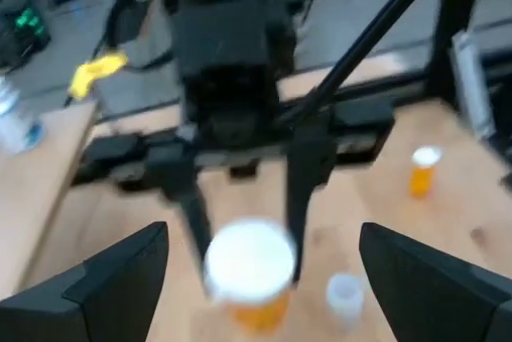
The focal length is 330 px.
What is the true 3D distance from the small orange bottle at (x=426, y=156) to the white cap at (x=249, y=258)?
31.1 cm
How much jaw opening does the white cap at (x=249, y=258) require?
4.4 cm
distance camera the small orange bottle at (x=426, y=156)
37.2 cm
The white cap at (x=249, y=258) — depth?
15.7 cm
